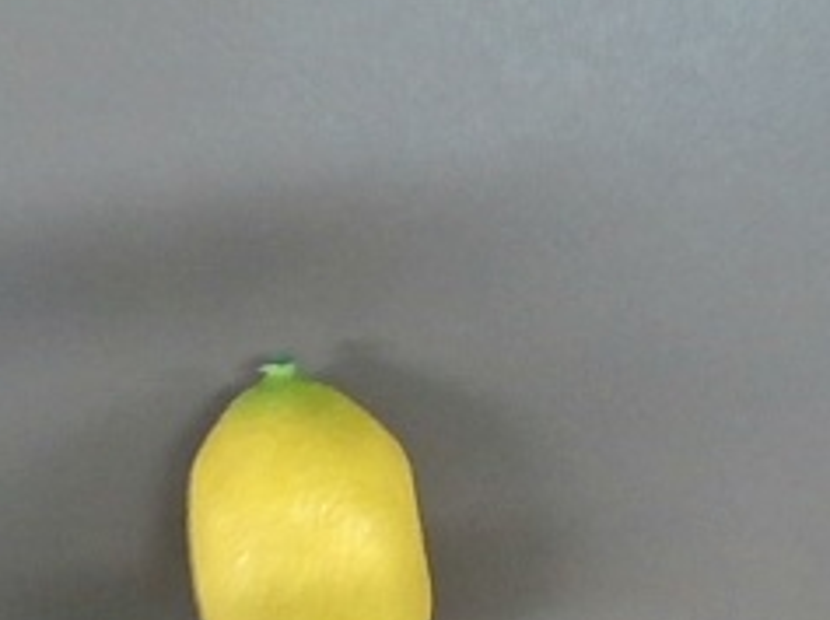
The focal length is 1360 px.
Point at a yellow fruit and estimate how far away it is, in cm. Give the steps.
Pixel: (309, 558)
Edges: (189, 559), (417, 521)
Size in the image = sqrt((417 - 189)^2 + (559 - 521)^2) = 231 px
Actual size: about 5.8 cm
Distance = focal length * actual size / size in the image = 1360 * 5.8 / 231 = 34.1 cm
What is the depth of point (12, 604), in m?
0.387
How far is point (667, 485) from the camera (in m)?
0.385
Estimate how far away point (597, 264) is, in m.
0.372
